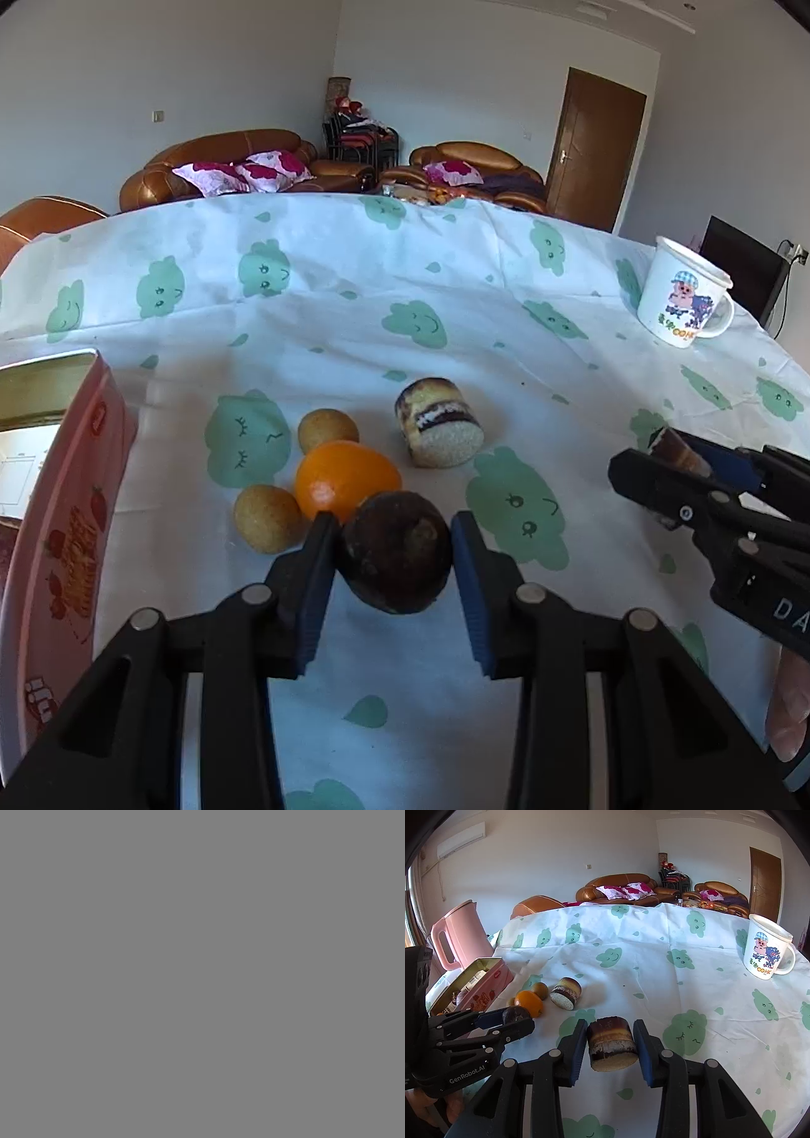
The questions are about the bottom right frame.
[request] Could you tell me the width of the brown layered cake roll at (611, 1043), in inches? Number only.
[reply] 1.2
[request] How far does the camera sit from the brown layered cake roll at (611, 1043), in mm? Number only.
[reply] 92
